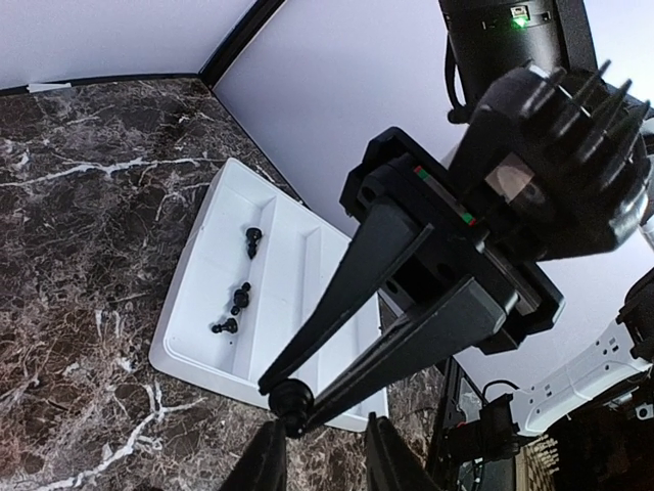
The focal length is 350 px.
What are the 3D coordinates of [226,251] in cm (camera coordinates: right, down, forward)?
(-10.4, 0.5, 38.9)

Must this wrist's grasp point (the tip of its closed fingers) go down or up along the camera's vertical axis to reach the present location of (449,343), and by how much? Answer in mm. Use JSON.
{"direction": "up", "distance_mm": 23}

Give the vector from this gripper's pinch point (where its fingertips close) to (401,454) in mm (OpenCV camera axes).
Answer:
(16, -7, -24)

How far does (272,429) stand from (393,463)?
0.110 ft

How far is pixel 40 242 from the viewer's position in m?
0.237

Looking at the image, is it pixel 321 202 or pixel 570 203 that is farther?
pixel 321 202

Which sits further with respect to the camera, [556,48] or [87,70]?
[87,70]

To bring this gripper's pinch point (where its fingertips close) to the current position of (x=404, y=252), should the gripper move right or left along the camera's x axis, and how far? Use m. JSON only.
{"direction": "right", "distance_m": 0.026}

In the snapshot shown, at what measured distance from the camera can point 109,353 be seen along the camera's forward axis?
9.48 inches

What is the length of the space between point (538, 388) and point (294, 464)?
0.316 m

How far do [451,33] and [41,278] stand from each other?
1.072 ft

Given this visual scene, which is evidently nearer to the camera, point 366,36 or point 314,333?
point 314,333

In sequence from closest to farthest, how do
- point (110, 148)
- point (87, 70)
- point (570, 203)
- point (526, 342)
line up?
point (570, 203)
point (110, 148)
point (87, 70)
point (526, 342)

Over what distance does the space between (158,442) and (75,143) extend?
31.1cm

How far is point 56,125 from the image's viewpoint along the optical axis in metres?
0.298

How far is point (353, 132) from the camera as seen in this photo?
574 millimetres

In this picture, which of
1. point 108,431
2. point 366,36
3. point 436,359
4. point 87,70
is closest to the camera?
point 436,359

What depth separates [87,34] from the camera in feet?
1.053

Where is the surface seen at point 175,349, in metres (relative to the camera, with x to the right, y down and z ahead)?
(-0.125, 0.089, 0.281)

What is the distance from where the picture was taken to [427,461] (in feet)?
1.418

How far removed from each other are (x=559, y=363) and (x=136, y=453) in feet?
2.423

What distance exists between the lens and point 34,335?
200 millimetres

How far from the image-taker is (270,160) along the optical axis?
64.8 cm

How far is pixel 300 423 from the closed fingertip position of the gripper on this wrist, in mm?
15

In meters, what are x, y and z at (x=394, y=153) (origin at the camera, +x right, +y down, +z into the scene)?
(0.030, -0.036, 0.132)

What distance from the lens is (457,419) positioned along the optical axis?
534 millimetres
